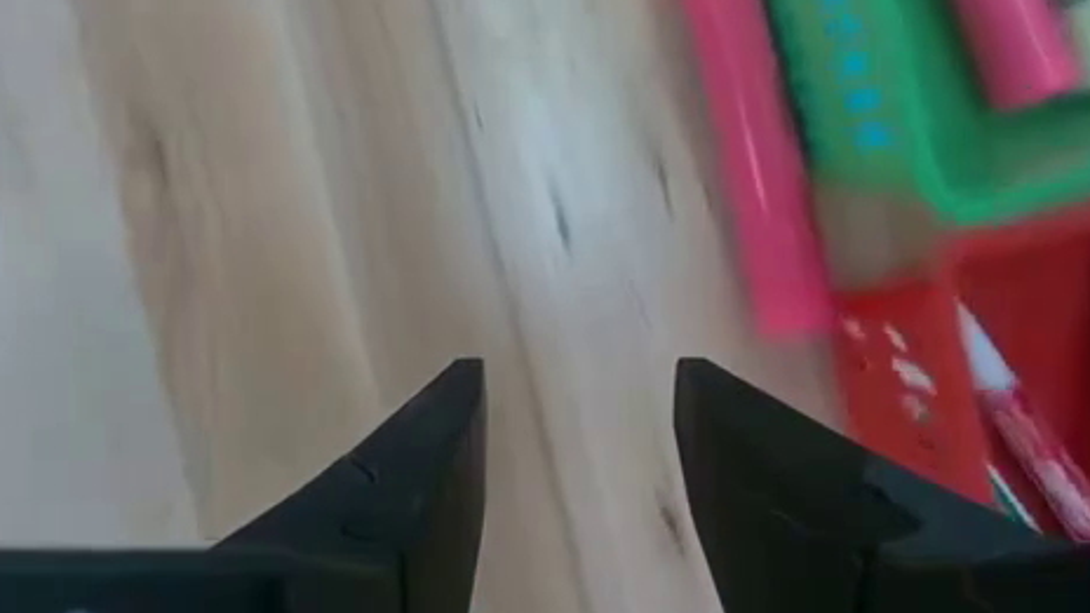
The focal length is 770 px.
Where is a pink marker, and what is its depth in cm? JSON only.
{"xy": [764, 174], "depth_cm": 17.0}
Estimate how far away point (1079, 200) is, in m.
0.136
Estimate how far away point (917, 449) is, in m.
0.156
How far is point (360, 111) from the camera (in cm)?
17.2
